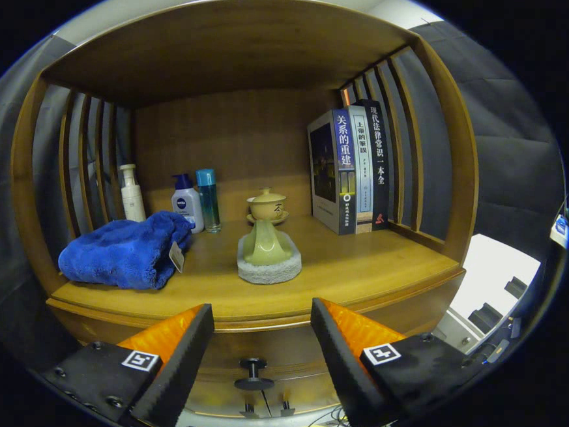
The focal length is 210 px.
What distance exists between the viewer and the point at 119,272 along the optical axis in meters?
0.162

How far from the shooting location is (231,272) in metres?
0.233

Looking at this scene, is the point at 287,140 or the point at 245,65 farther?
the point at 287,140

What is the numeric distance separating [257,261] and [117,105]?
47.1cm

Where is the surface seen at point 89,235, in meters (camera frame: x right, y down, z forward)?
(-0.265, 0.032, 0.200)

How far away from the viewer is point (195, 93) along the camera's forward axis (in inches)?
14.92

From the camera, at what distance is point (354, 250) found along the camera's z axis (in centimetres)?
27.7

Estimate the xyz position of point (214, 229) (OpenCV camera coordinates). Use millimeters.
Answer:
(-137, 36, 402)

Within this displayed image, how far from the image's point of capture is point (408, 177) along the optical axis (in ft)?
0.990

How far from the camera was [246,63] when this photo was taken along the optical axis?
0.280m

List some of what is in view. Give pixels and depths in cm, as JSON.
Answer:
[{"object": "blue towel", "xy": [126, 251], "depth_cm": 17.0}, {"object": "lidded cup", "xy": [266, 205], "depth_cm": 39.6}]

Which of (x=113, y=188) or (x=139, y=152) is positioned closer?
(x=113, y=188)

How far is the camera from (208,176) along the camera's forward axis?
0.370m

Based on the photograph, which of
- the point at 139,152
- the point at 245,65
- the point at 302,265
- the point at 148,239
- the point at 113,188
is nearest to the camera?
the point at 148,239

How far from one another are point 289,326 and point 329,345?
61 millimetres

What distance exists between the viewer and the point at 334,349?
0.082 meters

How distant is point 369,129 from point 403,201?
0.466 feet

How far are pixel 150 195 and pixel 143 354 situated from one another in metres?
0.473
